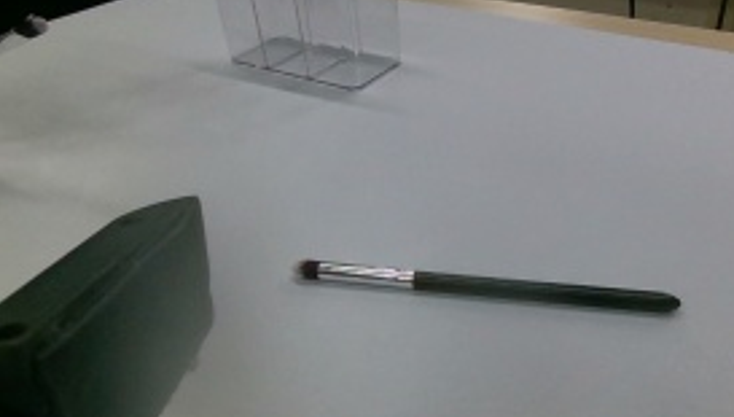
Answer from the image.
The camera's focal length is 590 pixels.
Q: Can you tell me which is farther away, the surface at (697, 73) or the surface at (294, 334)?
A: The surface at (697, 73)
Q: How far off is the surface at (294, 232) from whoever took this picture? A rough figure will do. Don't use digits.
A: Twenty-eight centimetres
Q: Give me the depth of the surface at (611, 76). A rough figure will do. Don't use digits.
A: Thirty-seven centimetres
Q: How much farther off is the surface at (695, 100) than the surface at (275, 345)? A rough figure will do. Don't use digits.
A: Eleven centimetres
